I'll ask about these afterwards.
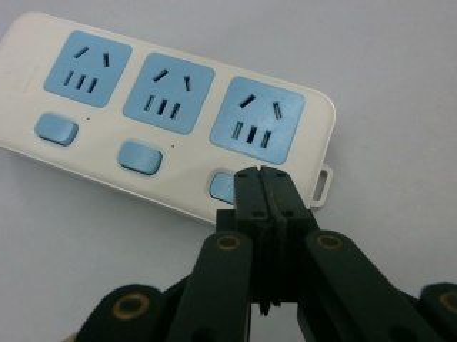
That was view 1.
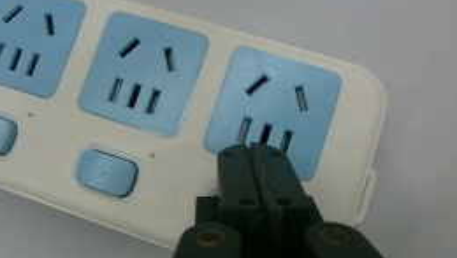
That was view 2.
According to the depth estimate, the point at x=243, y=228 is 8 cm from the camera.
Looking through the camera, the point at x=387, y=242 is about 14 cm away.
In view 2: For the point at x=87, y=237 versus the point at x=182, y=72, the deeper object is the point at x=87, y=237.
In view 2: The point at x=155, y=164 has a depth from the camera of 11 cm.
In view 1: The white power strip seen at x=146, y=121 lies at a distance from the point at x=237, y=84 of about 4 cm.
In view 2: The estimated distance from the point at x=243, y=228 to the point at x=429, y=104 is 10 cm.
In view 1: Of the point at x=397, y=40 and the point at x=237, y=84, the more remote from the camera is the point at x=397, y=40.
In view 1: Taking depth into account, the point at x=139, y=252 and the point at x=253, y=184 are 9 cm apart.
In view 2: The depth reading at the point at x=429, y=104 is 14 cm.
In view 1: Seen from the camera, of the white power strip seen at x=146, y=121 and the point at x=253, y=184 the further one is the white power strip seen at x=146, y=121.
